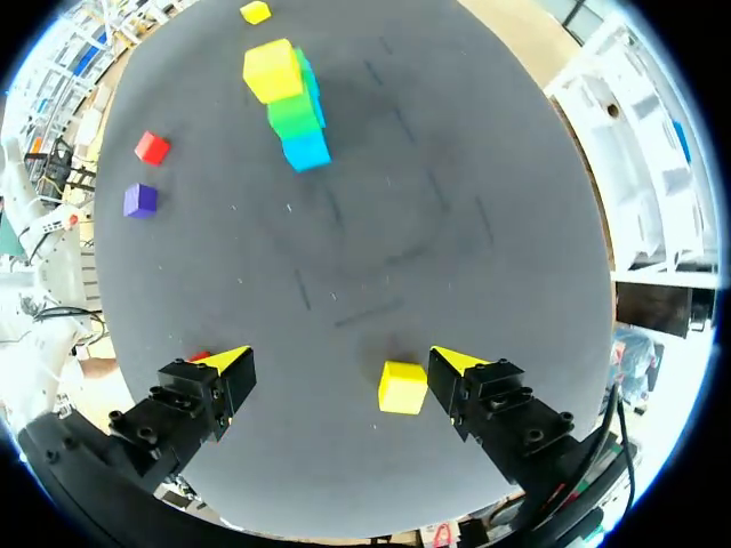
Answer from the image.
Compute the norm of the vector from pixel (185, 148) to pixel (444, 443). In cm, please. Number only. 41.4
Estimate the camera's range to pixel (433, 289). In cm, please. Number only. 18.0
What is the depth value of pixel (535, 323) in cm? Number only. 17.2
